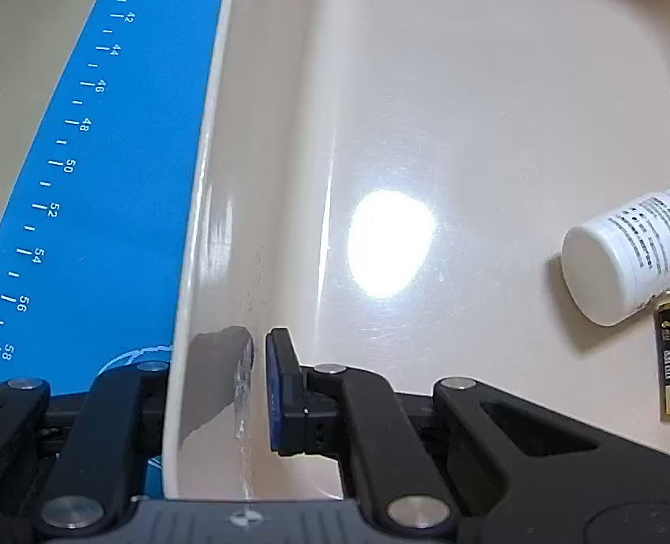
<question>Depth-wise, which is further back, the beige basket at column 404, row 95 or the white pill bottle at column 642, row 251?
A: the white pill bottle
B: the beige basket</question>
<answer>B</answer>
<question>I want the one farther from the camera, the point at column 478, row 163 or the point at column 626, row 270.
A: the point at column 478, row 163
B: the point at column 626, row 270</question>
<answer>A</answer>
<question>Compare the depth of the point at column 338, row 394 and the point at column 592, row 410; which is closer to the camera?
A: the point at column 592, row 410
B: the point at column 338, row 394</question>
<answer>B</answer>
